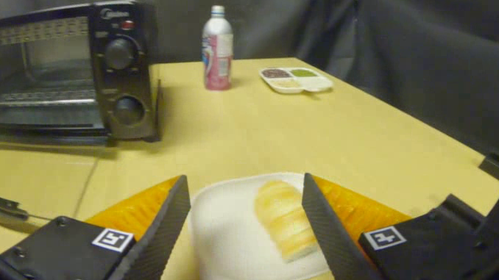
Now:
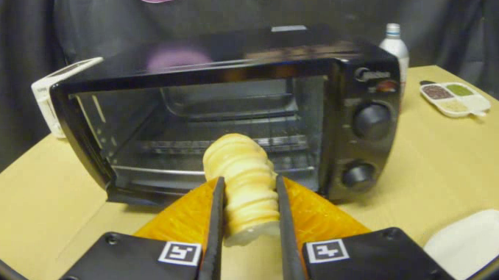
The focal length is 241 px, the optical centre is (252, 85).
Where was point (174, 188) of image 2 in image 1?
[11, 123]
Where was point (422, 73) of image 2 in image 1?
[275, 62]
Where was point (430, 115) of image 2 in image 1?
[260, 91]
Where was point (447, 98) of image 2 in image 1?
[284, 77]
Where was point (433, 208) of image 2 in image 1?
[226, 162]
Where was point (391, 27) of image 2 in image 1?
[215, 8]
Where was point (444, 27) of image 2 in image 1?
[305, 22]
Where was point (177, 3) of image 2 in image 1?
out of view
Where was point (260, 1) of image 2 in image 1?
out of view
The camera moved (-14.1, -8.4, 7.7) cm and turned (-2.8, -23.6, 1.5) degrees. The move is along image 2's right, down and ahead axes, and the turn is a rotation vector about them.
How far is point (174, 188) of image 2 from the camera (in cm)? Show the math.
Match in image 1: (11, 123)
Lens distortion: too large to triangulate
Estimated depth ~ 26.1 cm
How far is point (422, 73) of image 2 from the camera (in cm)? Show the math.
Match in image 1: (275, 62)
Lens distortion: too large to triangulate
Estimated depth ~ 57.9 cm
